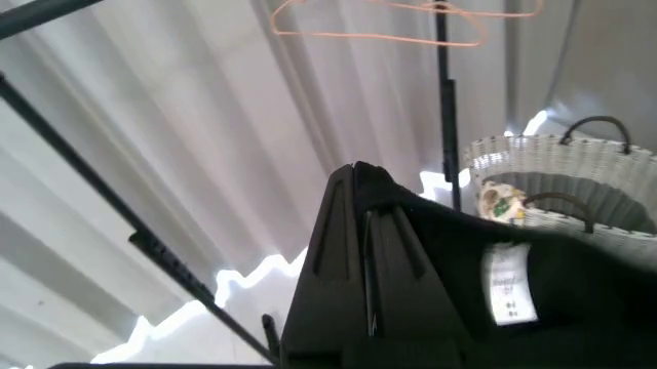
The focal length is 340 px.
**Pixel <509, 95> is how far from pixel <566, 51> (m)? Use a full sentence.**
Taking depth into account, pixel <566, 51> and pixel <509, 95> are 0.31 metres apart.

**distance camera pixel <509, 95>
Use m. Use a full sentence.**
Pixel <509, 95> is at a depth of 1.40 metres.

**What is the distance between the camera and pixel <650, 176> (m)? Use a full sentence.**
The range from the camera to pixel <650, 176> is 0.77 metres.

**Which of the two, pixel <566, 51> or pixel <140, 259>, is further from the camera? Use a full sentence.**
Comparing how far pixel <566, 51> and pixel <140, 259> are from the camera, the farther is pixel <566, 51>.

